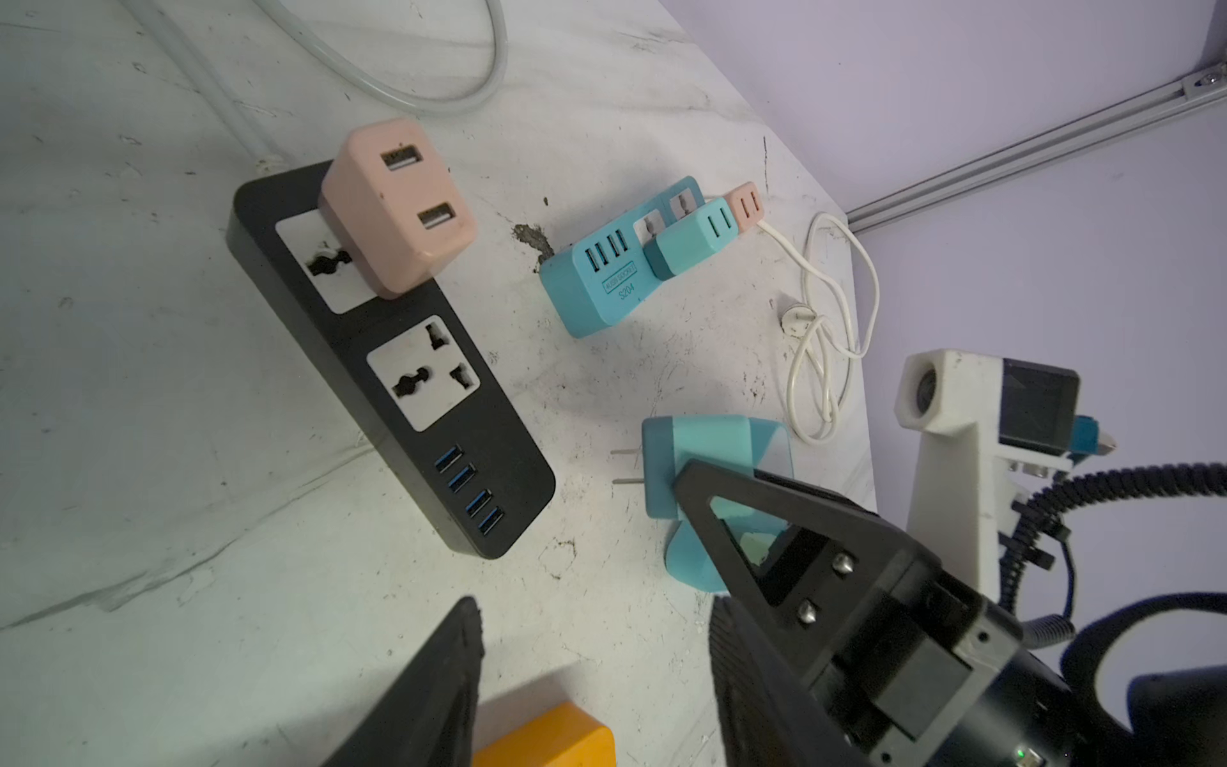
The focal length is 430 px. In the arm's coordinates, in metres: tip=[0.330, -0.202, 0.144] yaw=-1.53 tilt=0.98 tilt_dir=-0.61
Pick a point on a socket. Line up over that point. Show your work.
Socket: pixel (393, 353)
Spot straight below the gripper: (399, 565)
Offset right in the image ≈ -0.021 m
Offset up in the image ≈ 0.077 m
Image right, in the arm's axes = (cos(yaw), sin(yaw)) = (cos(-1.53), sin(-1.53)) = (0.041, -0.999)
Image up, in the arm's axes = (-sin(yaw), cos(yaw)) = (0.999, 0.041)
Move = offset right × image right + offset up × image up = -0.021 × (0.041, -0.999) + 0.077 × (0.999, 0.041) = (0.076, 0.024) m
Target = tip + move = (0.330, -0.202) + (0.076, 0.024) = (0.406, -0.178) m
Length of the move = √(0.076² + 0.024²) = 0.080 m
Already lined up (within 0.02 m)? 0.080 ≥ 0.02, so no
